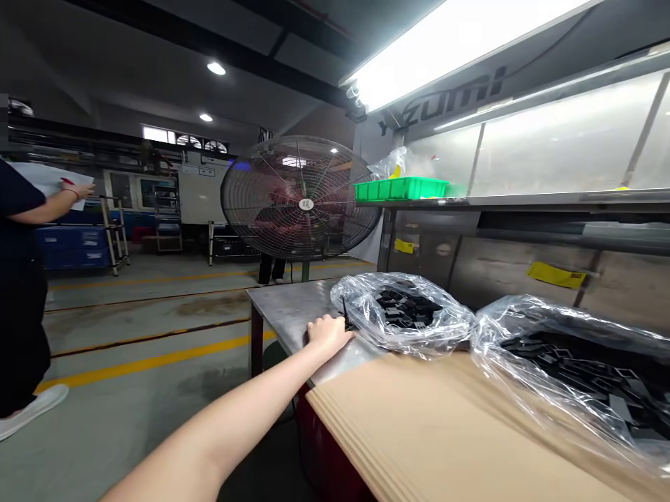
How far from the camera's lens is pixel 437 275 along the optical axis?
721mm

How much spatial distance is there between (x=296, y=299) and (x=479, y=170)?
687mm

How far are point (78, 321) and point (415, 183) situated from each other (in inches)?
111.80

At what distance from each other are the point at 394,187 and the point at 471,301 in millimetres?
520

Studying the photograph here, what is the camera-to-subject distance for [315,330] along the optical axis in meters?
0.400

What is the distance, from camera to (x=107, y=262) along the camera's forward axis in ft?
9.540

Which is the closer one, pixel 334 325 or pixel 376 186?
pixel 334 325

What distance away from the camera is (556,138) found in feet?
1.545

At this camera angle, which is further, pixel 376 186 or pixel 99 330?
pixel 99 330

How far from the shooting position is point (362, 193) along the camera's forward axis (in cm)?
71.3

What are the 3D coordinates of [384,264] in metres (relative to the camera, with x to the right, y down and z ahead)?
(0.200, 0.072, 0.905)

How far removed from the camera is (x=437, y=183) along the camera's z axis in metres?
0.634

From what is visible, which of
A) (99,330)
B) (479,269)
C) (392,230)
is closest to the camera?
(479,269)

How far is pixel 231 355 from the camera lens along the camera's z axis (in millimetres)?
1385

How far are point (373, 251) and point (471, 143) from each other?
0.665 metres

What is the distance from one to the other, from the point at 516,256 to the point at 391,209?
451 mm

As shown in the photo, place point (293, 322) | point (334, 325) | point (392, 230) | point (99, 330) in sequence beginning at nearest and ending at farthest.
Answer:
1. point (334, 325)
2. point (293, 322)
3. point (392, 230)
4. point (99, 330)

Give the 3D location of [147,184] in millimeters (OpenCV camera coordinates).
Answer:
(-4099, -1928, 4793)

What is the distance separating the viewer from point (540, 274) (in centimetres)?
50.2

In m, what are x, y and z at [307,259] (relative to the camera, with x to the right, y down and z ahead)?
(-0.142, 0.055, 1.155)

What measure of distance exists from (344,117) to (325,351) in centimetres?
565.2

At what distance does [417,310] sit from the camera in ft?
1.610
